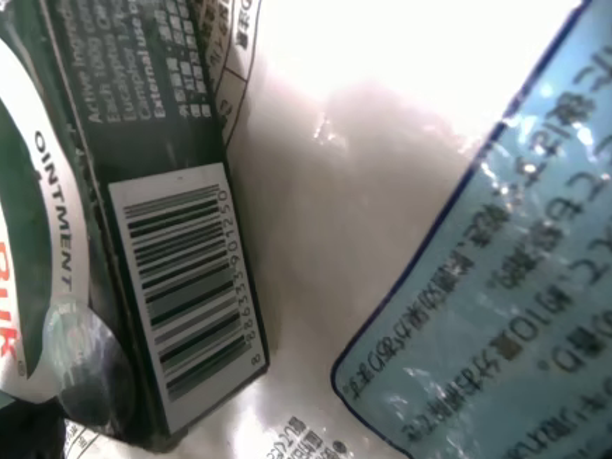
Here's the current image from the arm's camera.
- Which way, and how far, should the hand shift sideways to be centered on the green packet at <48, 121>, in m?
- left 0.022m
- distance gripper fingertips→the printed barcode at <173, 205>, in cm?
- 5.7cm
